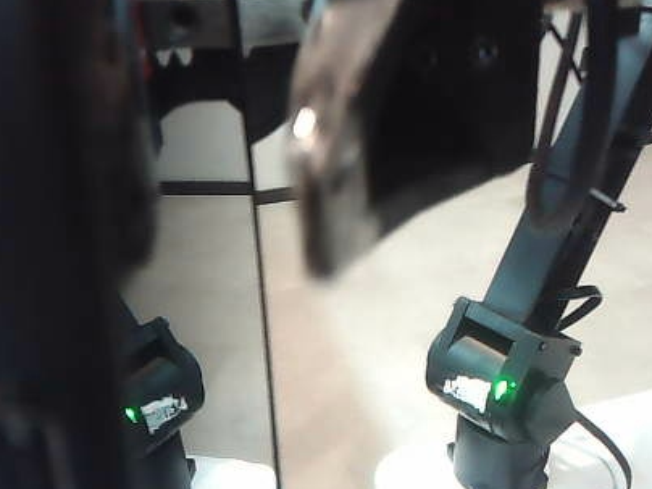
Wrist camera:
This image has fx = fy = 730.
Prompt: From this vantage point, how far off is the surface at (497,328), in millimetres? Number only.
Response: 429

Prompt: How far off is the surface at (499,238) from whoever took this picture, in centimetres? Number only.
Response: 230.1

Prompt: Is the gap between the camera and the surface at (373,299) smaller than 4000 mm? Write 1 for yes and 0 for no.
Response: 1

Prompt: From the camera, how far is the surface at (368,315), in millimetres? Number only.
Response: 1958

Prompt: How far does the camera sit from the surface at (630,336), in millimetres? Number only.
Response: 1913

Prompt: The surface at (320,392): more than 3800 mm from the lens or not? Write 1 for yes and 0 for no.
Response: 0

